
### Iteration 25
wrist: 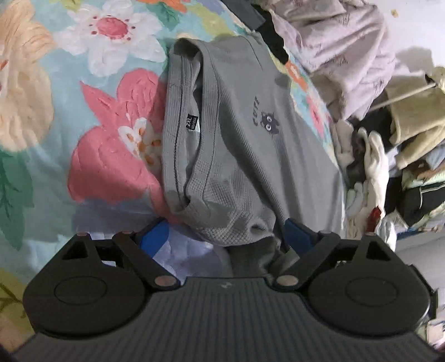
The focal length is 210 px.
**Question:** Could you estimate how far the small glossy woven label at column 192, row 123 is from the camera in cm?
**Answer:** 20.7 centimeters or so.

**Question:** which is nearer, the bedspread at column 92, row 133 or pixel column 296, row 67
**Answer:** It looks like the bedspread at column 92, row 133 is nearer.

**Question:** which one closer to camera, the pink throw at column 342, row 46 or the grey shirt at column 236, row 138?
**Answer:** The nearer one is the grey shirt.


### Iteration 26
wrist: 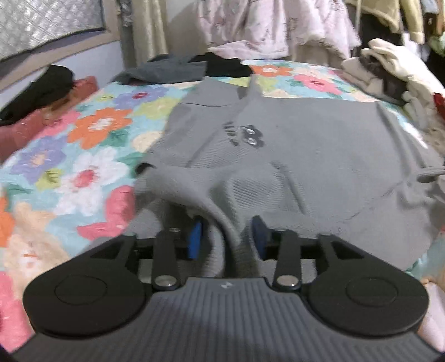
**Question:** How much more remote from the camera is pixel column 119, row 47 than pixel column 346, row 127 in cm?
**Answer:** 68.7 centimeters more distance.

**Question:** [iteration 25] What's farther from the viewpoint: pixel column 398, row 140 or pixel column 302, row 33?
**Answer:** I think pixel column 398, row 140.

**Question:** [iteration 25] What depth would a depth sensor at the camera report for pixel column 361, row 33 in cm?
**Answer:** Approximately 70.2 centimeters.

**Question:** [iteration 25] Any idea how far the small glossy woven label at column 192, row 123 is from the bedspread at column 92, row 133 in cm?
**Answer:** 10.6 centimeters or so.

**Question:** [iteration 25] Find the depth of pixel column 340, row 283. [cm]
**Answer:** I'd estimate 5.4 centimeters.

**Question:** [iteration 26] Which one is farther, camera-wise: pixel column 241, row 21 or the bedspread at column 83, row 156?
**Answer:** It's pixel column 241, row 21.

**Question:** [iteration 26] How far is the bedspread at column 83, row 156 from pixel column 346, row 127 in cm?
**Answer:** approx 49.7 centimeters

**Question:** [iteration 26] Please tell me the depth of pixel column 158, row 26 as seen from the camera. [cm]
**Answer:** That's 103.0 centimeters.

